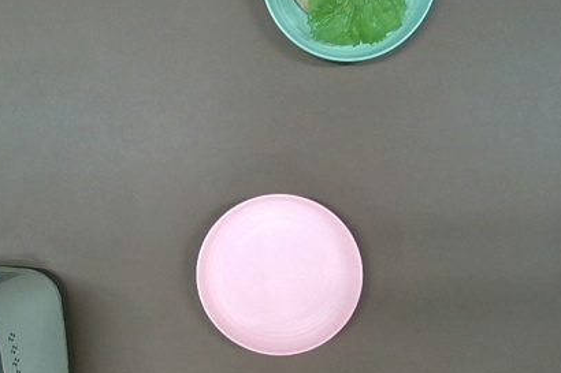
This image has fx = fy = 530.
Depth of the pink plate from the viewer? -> 65.4 centimetres
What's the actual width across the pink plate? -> 19.8 centimetres
